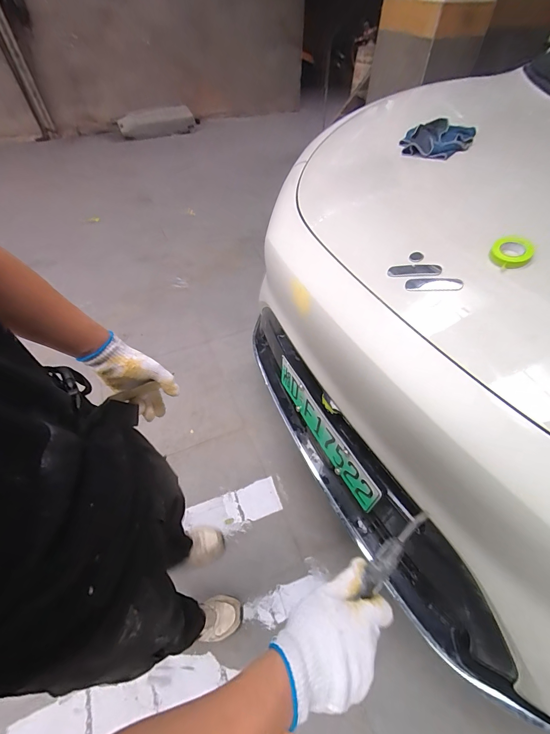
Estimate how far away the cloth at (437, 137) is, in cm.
95.9
